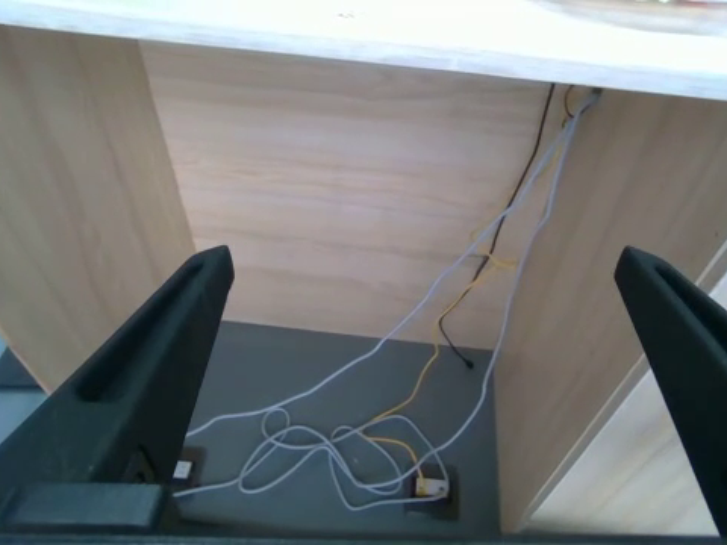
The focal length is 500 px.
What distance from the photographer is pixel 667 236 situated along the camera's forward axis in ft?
1.739

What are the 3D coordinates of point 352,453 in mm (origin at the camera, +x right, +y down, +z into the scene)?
(-26, 416, 1150)

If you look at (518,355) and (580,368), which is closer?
(580,368)

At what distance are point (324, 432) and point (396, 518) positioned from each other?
24.9cm

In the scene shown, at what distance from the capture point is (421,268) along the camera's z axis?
1165mm

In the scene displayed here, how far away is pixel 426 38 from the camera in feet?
0.974

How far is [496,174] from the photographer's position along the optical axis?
0.961m

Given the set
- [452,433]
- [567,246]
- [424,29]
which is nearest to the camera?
[424,29]

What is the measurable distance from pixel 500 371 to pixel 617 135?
674 millimetres

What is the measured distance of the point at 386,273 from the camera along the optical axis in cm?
119.4

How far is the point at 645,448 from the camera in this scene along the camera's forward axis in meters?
0.647

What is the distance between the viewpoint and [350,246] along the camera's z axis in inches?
45.28

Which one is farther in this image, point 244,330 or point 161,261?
point 244,330

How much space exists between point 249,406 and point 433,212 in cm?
64.0

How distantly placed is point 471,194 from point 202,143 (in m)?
0.540

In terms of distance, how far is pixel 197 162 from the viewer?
104.4 cm

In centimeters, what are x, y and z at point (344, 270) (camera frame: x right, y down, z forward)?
(-4.4, -0.3, 120.6)

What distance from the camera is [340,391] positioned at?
4.103ft

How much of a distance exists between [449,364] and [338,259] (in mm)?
404

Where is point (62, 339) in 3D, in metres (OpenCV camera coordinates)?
(-0.459, 0.104, 0.796)

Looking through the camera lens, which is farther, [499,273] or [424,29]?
[499,273]

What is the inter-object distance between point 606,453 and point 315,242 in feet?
2.388

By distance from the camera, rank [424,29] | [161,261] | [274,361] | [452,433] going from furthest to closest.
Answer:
[274,361]
[452,433]
[161,261]
[424,29]
